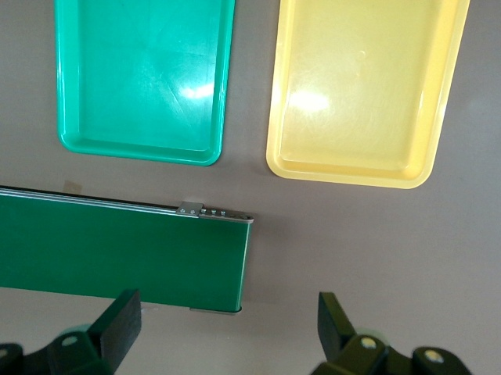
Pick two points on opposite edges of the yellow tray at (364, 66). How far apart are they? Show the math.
Actual size ≈ 26.3 cm
Opposite edges: (273, 79), (448, 95)
Size in the image = √((448 - 273)² + (95 - 79)²) = 176 px
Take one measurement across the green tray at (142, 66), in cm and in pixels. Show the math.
Actual size ≈ 25.3 cm
Opposite edges: (57, 82), (226, 82)
Size in the image = 226 - 57 = 169 px
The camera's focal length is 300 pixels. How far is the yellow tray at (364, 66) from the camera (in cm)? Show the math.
Distance from the camera = focal length · actual size / size in the image = 300 · 26.3 / 176 = 44.8 cm
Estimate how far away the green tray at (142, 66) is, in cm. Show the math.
Distance from the camera = focal length · actual size / size in the image = 300 · 25.3 / 169 = 44.9 cm
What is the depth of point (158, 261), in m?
0.460
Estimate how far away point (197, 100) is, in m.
0.476
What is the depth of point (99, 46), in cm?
45.9
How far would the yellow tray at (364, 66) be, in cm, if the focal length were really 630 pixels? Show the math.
Distance from the camera = focal length · actual size / size in the image = 630 · 26.3 / 176 = 94.1 cm
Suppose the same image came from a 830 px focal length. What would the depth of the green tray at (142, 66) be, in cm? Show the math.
Distance from the camera = focal length · actual size / size in the image = 830 · 25.3 / 169 = 124.3 cm
